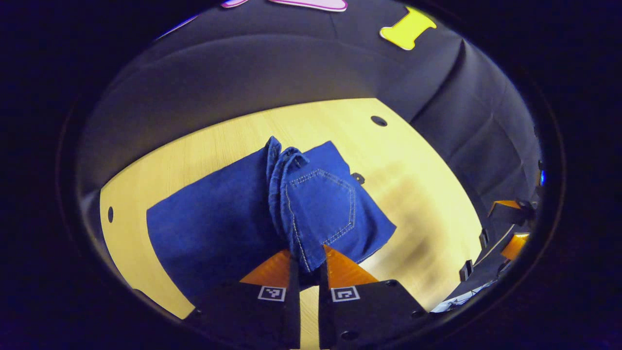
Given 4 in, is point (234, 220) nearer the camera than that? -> no
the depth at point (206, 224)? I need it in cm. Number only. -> 18.0
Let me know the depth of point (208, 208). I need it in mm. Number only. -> 190
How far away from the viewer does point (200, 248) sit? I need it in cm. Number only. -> 16.2
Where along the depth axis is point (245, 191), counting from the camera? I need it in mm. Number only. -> 210
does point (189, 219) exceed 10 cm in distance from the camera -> yes
